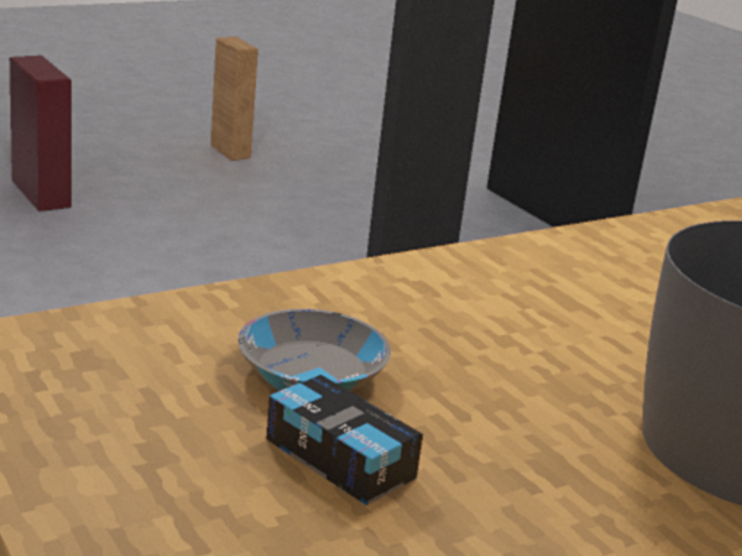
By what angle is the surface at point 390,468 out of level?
90 deg

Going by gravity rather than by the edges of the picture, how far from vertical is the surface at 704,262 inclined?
1 deg

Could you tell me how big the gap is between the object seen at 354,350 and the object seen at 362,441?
6 mm

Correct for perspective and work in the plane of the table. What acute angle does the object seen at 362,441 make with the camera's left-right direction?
43 deg

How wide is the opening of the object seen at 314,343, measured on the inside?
121 mm

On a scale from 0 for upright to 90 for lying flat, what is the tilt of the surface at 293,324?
36 deg

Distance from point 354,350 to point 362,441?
194 mm

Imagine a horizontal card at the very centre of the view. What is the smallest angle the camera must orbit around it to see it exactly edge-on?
25 deg

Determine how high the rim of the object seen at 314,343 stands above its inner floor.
22 mm

